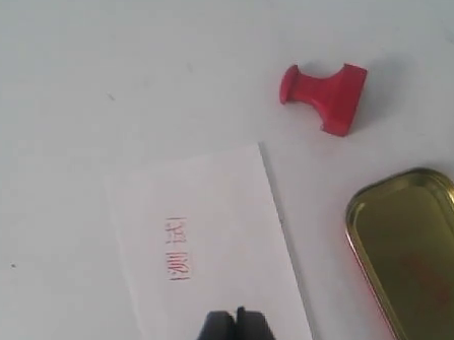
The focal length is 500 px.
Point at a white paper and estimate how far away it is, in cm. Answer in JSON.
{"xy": [203, 245], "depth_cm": 32.7}
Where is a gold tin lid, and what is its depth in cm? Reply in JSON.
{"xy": [447, 303], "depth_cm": 33.5}
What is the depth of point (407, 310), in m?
0.332
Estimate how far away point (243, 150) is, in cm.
34.2
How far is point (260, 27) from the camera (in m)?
0.360
